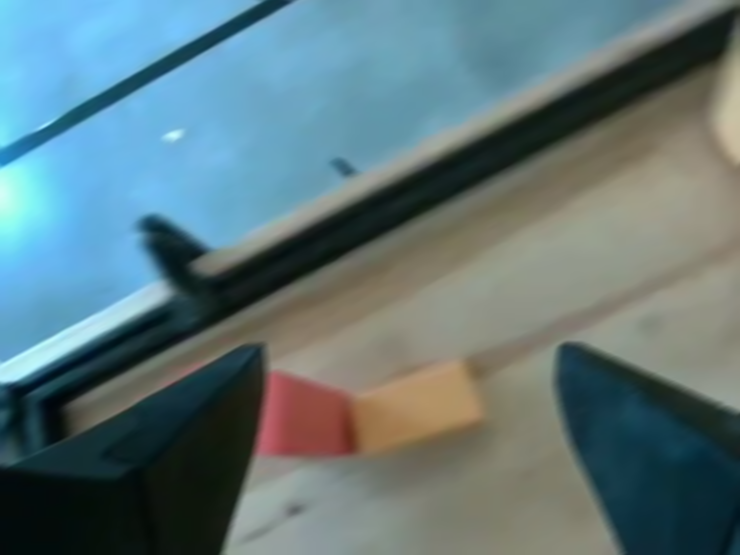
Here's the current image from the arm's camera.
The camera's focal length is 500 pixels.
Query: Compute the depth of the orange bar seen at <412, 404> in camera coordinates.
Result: 24.1 cm.
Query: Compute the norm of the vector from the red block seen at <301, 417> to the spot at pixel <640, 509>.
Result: 13.4 cm.
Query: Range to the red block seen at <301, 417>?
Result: 19.2 cm.
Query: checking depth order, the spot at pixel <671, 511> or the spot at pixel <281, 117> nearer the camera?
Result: The spot at pixel <671, 511>.
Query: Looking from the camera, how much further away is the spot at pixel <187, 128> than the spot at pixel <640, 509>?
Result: 140.3 cm.
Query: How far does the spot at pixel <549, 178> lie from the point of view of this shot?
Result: 27.5 cm.
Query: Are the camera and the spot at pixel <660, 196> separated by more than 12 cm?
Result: Yes.
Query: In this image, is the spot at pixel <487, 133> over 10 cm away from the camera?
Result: Yes.
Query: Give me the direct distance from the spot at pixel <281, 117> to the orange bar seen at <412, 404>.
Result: 129.7 cm.
